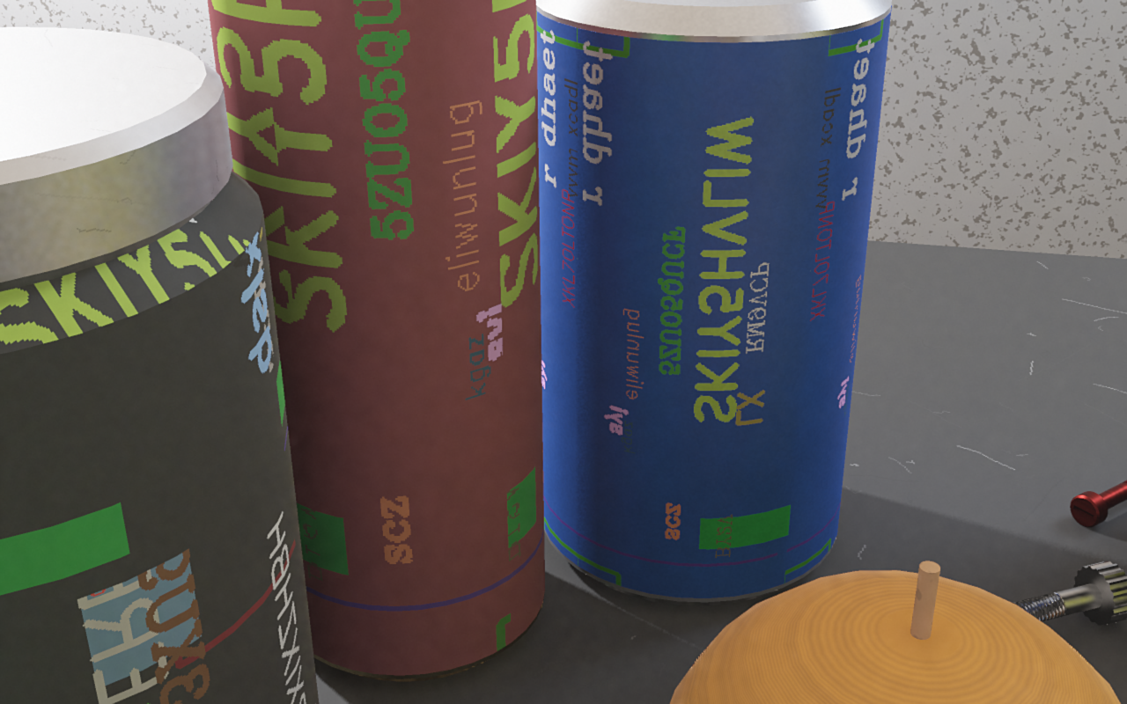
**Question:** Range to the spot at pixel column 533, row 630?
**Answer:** Roughly 26.5 cm.

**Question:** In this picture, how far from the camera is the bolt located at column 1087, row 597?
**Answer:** That's 26.2 cm.

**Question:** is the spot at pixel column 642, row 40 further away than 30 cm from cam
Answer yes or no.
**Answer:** No.

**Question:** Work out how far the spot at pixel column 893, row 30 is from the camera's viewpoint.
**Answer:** The spot at pixel column 893, row 30 sits about 59.3 cm away.

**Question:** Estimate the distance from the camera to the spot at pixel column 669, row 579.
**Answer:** About 26.5 cm from the camera.

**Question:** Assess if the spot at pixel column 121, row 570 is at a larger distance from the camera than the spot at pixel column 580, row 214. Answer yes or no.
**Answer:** No.

